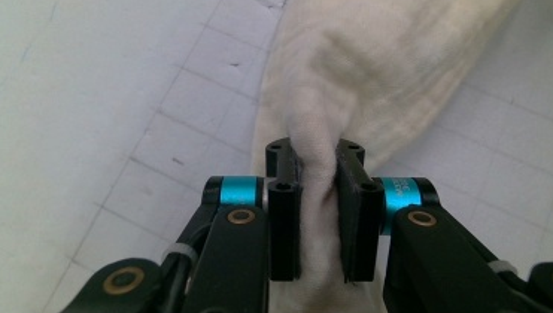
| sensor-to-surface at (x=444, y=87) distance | 4 in |
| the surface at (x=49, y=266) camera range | 4 in |
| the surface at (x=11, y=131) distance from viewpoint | 5 in |
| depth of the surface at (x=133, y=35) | 5 in |
